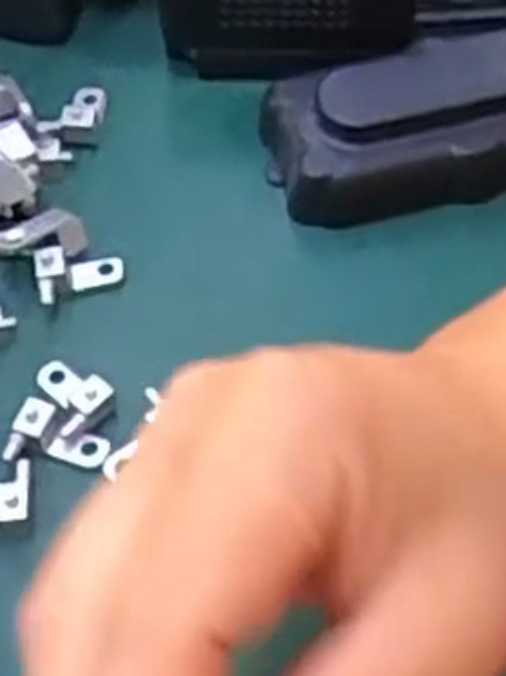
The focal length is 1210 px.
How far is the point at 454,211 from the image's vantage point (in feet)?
1.18

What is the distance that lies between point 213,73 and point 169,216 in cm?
5.8

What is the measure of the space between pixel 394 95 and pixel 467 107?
0.070 ft

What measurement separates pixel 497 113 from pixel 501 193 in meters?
0.03

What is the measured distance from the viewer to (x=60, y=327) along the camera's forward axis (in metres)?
0.34

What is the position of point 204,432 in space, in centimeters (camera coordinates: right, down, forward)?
(-0.8, 1.5, 19.4)

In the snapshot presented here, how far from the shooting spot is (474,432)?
19.9cm

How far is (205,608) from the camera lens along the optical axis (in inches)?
6.93

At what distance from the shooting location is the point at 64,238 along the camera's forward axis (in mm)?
346

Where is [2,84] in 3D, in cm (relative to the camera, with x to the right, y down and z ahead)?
(-7.6, -7.7, 37.4)

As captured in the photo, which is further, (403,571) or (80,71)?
(80,71)

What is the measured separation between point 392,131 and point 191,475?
7.13 inches

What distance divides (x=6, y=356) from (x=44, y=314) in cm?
1.5

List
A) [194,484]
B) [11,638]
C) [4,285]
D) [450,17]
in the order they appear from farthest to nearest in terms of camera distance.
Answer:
[450,17] → [4,285] → [11,638] → [194,484]

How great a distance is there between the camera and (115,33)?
0.40 meters

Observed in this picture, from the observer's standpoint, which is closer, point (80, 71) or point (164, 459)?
point (164, 459)

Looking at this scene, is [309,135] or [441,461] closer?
[441,461]

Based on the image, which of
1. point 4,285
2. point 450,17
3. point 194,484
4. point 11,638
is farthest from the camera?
point 450,17

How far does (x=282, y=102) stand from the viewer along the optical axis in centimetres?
35.7

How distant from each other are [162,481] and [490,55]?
212 mm

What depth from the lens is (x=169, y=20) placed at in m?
0.37

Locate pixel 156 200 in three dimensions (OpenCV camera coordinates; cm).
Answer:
(-2.8, -4.1, 36.3)

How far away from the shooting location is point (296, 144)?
1.153 feet
